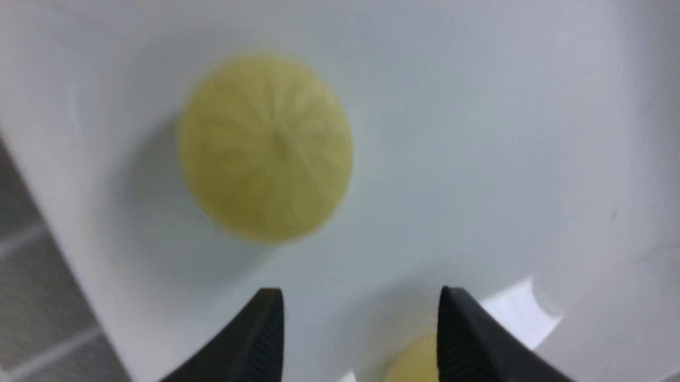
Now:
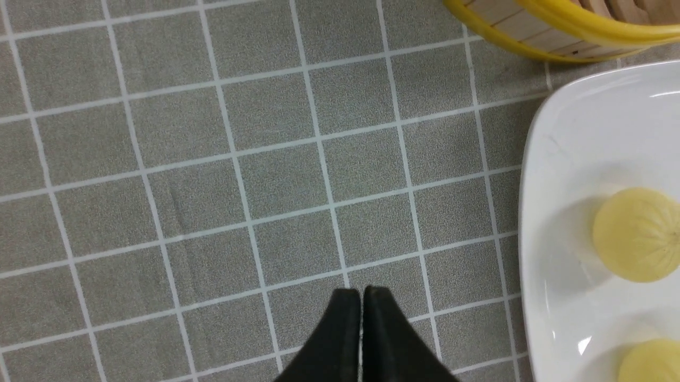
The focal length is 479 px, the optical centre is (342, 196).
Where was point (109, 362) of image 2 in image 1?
out of view
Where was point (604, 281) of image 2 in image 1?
[275, 246]
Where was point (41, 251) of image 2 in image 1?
out of view
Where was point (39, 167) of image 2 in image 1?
out of view
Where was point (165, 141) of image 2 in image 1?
out of view
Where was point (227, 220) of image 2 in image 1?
out of view
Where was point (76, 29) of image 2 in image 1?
out of view
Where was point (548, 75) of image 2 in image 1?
out of view
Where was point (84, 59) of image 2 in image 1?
out of view
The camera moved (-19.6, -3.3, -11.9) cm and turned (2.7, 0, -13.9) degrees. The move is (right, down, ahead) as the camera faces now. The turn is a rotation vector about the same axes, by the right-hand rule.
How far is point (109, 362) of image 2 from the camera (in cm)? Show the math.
In image 1: out of view, so can't triangulate
Depth by eye ≈ 27.0 cm
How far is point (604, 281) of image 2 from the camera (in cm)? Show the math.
In image 1: (275, 246)
Lens distortion: small
Without the rotation = (275, 246) rotated by (-2.7, 0, 13.9) degrees = (262, 251)
Disparity in x = 262 - 604 = -342 px
Pixels from centre = 262 - 342 = -80 px
Depth = (focal length × move right - pixels from centre × move ahead) / disparity = (479 × (-19.6) - (-80) × (-11.9)) / (-342) = (-9388.4 - 952) / (-342) = -10340.4 / (-342) = 30.2 cm
